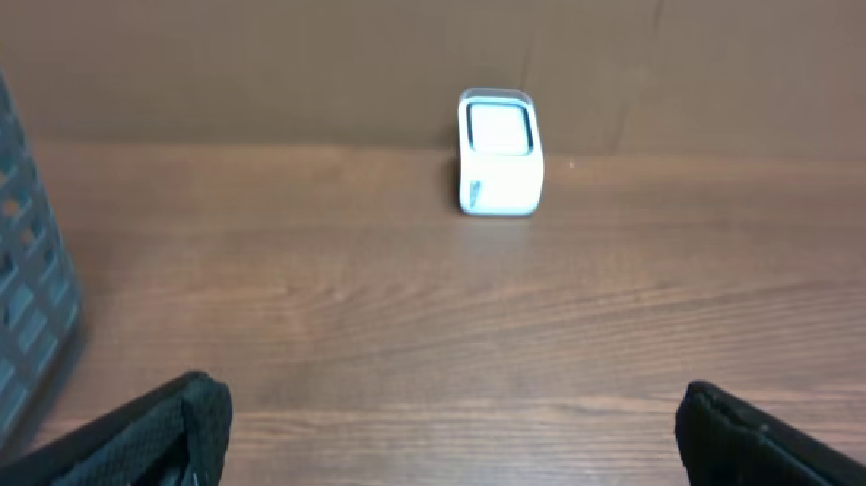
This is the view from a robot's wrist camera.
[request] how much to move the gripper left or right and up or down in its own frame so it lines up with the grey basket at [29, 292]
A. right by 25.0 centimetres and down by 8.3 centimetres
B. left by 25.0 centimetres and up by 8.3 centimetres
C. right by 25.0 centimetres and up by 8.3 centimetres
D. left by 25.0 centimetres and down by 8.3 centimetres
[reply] D.
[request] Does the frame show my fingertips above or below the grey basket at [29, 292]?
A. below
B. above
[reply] A.
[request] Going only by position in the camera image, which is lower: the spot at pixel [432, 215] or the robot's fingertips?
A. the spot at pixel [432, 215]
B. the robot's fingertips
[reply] B.
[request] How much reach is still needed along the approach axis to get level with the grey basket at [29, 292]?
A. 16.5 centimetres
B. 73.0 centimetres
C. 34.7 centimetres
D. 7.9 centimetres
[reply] A.
